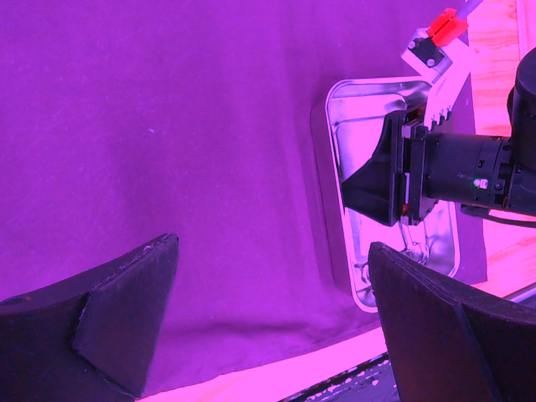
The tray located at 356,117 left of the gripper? No.
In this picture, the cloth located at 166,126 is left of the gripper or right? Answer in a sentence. For the cloth located at 166,126, it's left.
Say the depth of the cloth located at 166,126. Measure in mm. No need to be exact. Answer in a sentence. Its depth is about 295 mm.
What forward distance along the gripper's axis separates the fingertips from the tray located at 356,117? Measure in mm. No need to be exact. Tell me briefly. Estimated 239 mm.
